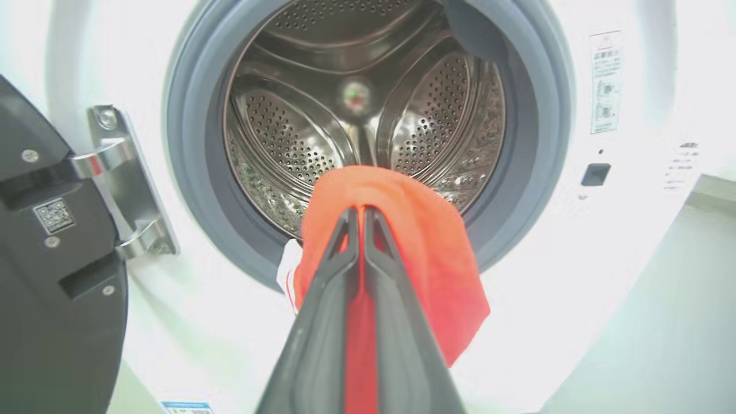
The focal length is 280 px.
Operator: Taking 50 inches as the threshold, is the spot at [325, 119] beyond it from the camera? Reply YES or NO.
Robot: NO.
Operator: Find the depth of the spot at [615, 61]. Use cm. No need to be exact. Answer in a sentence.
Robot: Looking through the camera, the spot at [615, 61] is about 21 centimeters away.
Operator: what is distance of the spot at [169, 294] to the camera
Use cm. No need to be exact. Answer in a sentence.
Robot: Seen from the camera, the spot at [169, 294] lies at a depth of 29 centimeters.
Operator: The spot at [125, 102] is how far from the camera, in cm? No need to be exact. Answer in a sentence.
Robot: The spot at [125, 102] appears at a camera distance of 21 centimeters.
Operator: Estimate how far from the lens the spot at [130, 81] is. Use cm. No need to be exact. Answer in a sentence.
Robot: In camera coordinates, the spot at [130, 81] has a depth of 20 centimeters.
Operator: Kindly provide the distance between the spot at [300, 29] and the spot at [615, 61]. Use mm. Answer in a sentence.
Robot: The spot at [300, 29] and the spot at [615, 61] sit about 478 millimeters from each other.
